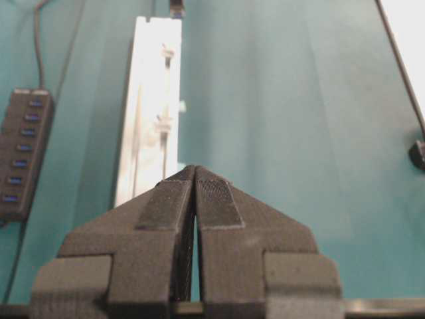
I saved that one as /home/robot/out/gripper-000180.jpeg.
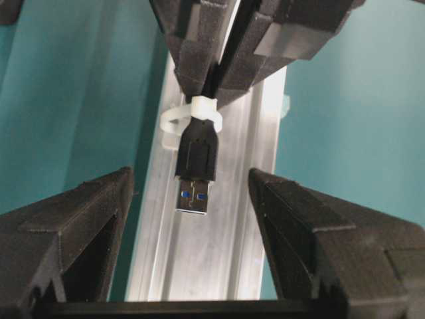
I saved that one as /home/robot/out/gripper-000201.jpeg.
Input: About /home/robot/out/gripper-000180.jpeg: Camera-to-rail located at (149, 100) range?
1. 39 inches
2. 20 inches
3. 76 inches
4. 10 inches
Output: 2
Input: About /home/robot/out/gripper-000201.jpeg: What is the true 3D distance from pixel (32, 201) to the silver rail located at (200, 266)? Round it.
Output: 4 inches.
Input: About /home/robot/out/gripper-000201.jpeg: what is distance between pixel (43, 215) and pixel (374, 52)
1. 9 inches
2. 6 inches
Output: 1
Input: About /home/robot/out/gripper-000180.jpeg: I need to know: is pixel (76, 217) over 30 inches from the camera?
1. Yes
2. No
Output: 2
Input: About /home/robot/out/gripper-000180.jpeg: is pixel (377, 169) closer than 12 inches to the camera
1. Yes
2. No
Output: 2
